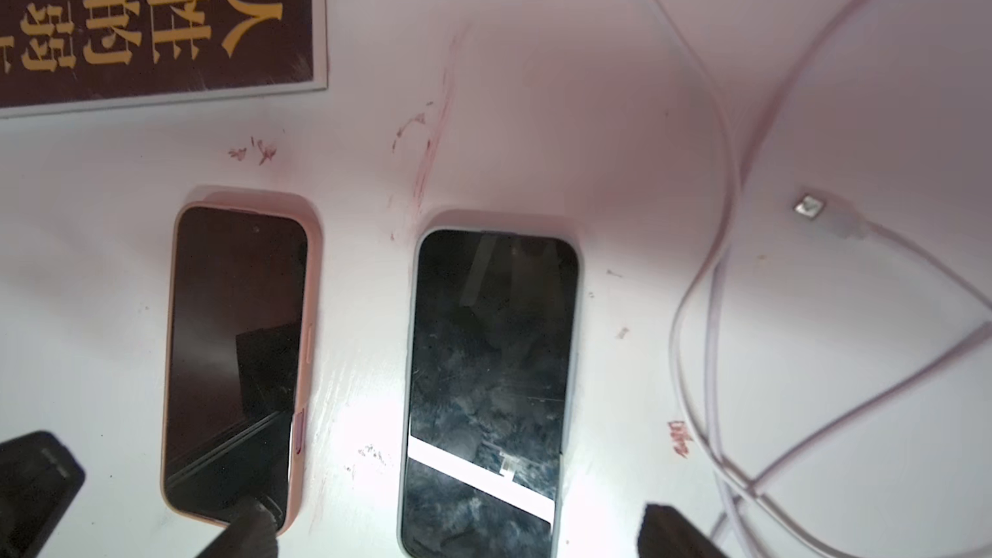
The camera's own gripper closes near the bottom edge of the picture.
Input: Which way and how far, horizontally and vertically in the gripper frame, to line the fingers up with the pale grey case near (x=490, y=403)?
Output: Right by 1.7 cm / down by 4.7 cm
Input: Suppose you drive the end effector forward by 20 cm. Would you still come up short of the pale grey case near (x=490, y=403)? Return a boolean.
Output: False
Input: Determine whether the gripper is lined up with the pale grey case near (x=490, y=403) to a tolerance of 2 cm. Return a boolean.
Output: False
